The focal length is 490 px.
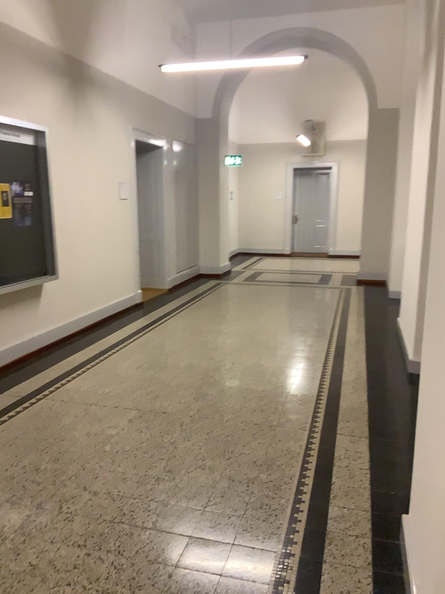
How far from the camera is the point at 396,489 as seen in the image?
8.27 feet

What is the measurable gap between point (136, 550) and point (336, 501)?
1.01 m

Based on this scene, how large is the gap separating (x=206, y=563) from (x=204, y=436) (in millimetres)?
1134

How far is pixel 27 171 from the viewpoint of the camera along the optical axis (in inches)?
177

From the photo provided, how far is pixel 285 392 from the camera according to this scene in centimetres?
389

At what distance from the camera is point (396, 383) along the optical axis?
4020 mm

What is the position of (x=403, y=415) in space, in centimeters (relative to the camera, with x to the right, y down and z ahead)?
(127, 87, 344)

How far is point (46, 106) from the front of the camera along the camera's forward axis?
4754 millimetres

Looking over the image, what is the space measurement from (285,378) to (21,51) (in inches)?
146

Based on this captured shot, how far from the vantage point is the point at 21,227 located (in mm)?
4445

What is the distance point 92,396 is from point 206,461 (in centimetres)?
130

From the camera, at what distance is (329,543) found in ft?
7.19

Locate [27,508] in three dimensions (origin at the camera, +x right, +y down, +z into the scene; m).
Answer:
(-0.96, 1.08, 2.45)

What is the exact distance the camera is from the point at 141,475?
8.95ft

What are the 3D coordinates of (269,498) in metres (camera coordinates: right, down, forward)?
(0.24, 1.06, 2.51)

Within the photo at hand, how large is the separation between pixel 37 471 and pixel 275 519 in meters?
1.37

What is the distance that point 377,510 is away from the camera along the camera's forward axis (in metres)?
2.43

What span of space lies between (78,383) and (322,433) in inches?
79.8
